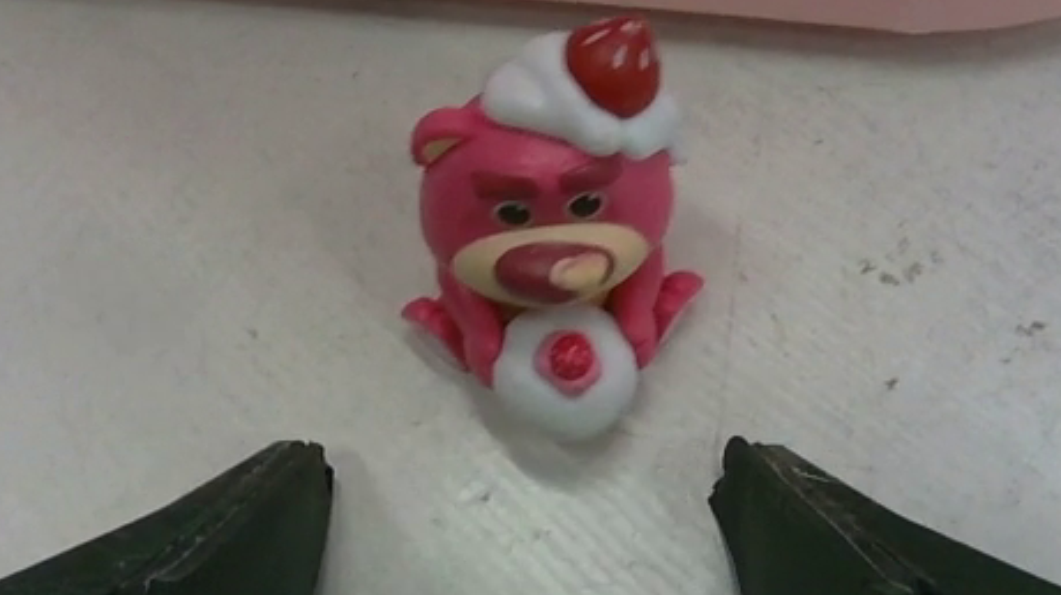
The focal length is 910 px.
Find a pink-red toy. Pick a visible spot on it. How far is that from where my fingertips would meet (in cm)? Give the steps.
Where the fingertips would meet: pixel (517, 432), depth ≈ 14.9 cm
Pink-red toy: pixel (547, 176), depth ≈ 11.7 cm
Forward = object depth - fingertip depth = 11.7 - 14.9 = -3.2 cm
Right of the fingertips ≈ 0.5 cm
Down from the fingertips ≈ -3.7 cm
Straight-line distance = √(forward² + right² + down²) = √((-3.2)² + 0.5² + (-3.7)²) = 4.9 cm
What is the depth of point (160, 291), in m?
0.173
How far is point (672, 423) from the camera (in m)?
0.157
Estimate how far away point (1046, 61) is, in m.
0.186
